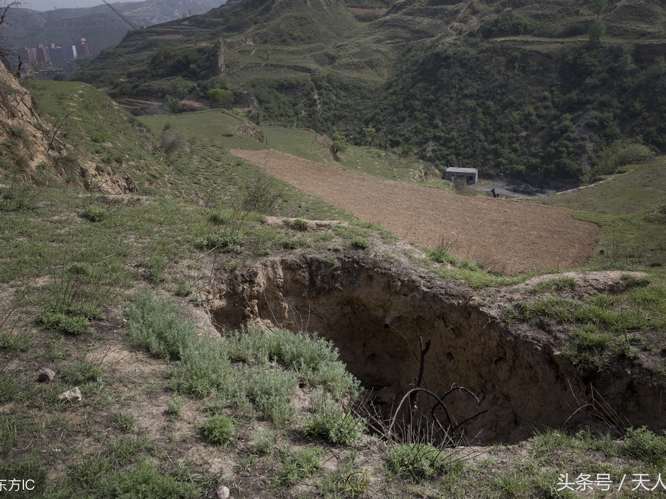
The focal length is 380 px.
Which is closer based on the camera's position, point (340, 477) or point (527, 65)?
point (340, 477)

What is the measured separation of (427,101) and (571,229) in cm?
3971

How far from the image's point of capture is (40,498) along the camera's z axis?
2452 mm

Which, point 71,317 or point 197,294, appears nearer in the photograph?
point 71,317

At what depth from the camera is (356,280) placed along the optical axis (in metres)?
6.40

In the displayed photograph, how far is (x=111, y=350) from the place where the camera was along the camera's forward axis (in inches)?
164

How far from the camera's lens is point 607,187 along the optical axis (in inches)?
754

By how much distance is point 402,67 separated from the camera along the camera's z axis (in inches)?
2219

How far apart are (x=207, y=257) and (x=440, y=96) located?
156ft

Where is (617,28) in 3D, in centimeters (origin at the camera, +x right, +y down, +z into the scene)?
(3302, -2571, 4273)

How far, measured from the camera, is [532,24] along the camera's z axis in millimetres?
48105

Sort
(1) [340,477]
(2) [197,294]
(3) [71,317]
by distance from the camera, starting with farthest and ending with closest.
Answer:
1. (2) [197,294]
2. (3) [71,317]
3. (1) [340,477]

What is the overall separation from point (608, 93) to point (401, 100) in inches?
910

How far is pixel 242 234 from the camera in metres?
6.65

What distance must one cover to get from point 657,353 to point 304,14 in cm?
8136

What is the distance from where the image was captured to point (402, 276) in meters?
6.13

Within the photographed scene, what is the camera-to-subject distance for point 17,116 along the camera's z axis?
9.88 metres

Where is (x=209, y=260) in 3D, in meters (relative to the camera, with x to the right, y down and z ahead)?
(-1.99, 0.18, 6.15)

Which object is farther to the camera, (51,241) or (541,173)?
(541,173)

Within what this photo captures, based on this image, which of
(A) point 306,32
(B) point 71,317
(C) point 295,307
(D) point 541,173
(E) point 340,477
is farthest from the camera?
(A) point 306,32

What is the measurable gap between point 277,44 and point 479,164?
43.0m

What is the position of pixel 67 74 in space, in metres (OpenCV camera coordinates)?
(-55.03, -36.40, 79.61)

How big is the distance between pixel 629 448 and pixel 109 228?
7.64 metres
